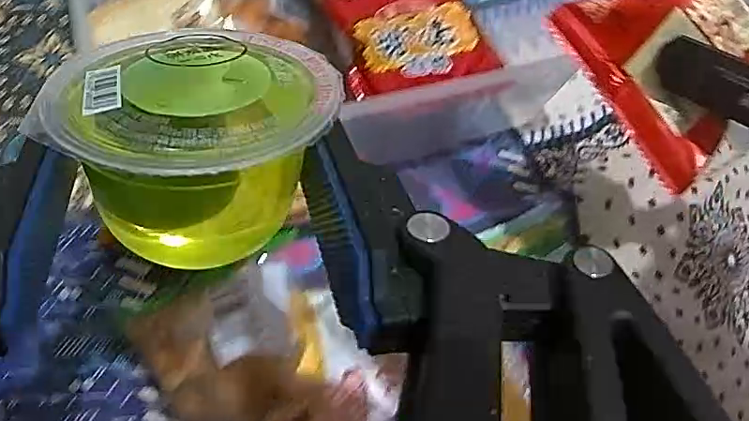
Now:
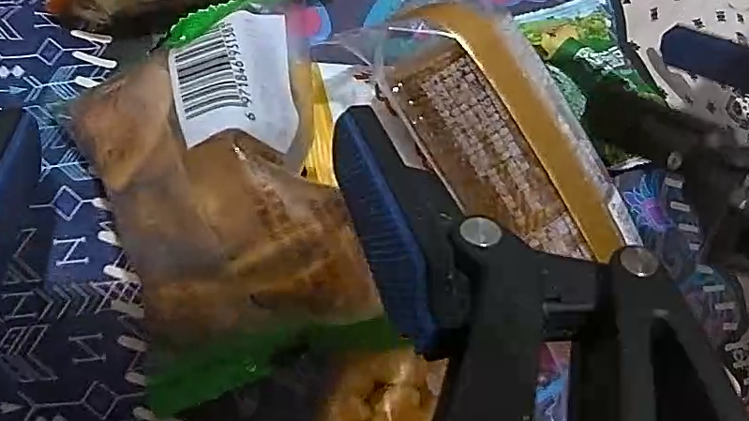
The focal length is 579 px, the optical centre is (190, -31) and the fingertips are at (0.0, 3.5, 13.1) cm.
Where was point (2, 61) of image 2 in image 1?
[62, 285]
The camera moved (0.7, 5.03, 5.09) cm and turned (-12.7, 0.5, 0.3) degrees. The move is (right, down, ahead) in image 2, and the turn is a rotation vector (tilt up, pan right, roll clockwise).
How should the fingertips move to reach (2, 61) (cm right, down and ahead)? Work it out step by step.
In image 1: (62, 285)
Lens distortion: too large to triangulate
Estimated depth ≈ 17.6 cm
Right of the camera ≈ -6.0 cm
Down from the camera ≈ 2.9 cm
From the fingertips = (right, down, depth) - fingertips = (-6.0, 2.9, 17.6) - (0.0, 3.5, 13.1) = (-6.0, -0.6, 4.5) cm
Would the fingertips close on that exact spot? no
